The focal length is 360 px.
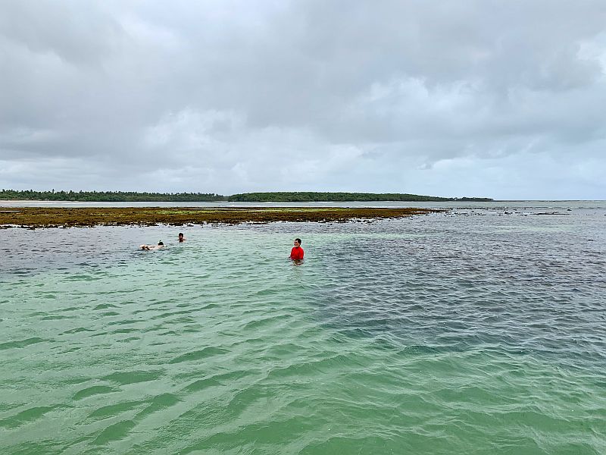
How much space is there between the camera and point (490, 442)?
642cm

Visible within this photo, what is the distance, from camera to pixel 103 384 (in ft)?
26.4

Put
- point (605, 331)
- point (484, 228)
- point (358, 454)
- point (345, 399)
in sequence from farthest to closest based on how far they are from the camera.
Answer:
1. point (484, 228)
2. point (605, 331)
3. point (345, 399)
4. point (358, 454)

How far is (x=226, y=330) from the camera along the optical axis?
11.8 meters

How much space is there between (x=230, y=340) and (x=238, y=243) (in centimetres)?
2639

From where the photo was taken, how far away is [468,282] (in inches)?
784

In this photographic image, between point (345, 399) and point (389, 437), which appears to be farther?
point (345, 399)

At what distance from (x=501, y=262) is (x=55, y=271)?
29798mm

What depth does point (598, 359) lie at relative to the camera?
9.93m

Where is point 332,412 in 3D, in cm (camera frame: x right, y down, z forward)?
(58, 366, 722)

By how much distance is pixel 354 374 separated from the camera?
8.87m

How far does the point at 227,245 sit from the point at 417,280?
2062 centimetres

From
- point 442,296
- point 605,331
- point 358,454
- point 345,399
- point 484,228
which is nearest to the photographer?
point 358,454

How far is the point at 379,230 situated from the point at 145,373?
4883cm

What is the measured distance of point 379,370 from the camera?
359 inches

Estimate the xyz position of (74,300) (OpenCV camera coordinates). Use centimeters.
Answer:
(-953, 305, 1519)

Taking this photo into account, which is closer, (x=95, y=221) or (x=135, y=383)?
(x=135, y=383)

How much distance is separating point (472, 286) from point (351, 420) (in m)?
14.5

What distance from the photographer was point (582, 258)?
2884 centimetres

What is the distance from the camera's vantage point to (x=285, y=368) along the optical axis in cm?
915

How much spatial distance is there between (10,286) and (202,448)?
682 inches

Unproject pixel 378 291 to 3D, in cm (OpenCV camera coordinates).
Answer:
(363, 308, 1752)

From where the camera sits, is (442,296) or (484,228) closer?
(442,296)
